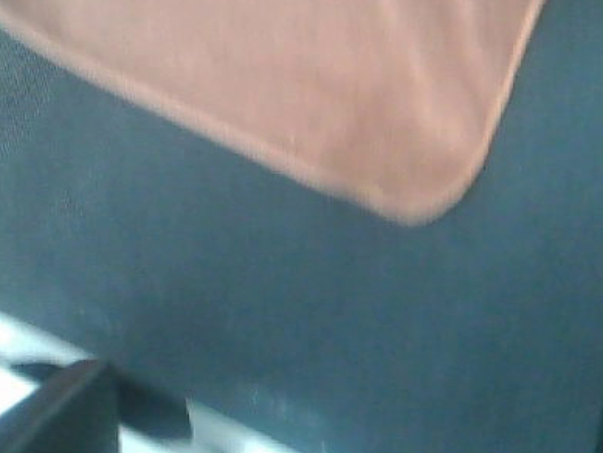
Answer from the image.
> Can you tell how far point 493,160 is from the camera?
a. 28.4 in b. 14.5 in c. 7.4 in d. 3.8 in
b
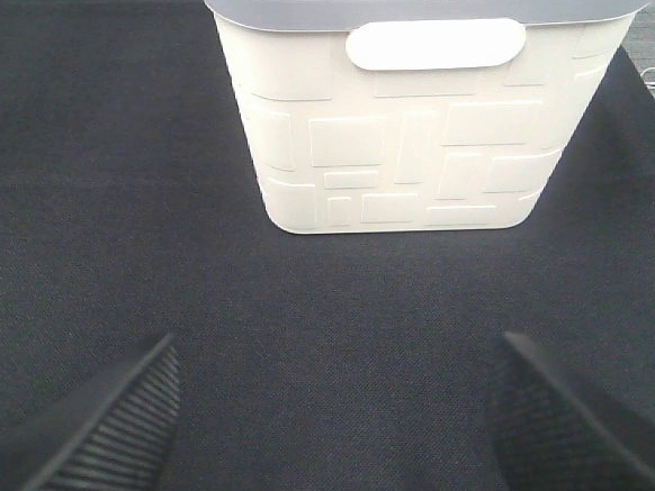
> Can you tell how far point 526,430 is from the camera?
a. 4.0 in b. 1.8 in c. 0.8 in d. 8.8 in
a
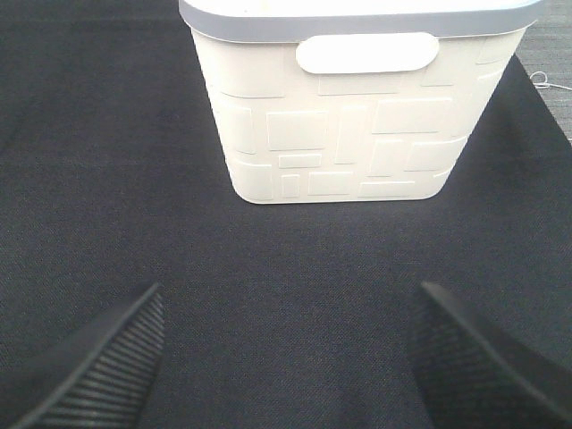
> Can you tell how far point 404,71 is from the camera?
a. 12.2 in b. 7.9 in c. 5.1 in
a
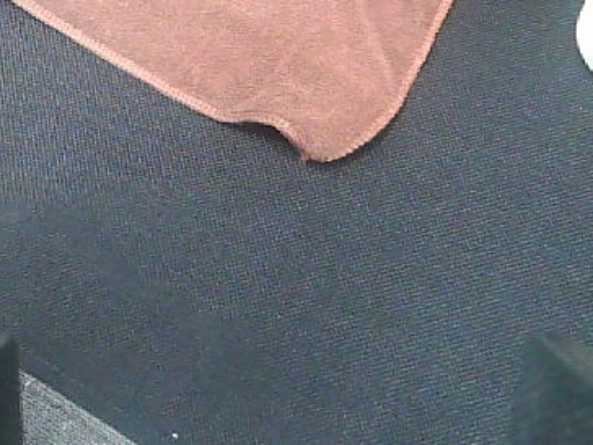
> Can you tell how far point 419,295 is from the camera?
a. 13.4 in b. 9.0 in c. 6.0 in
a
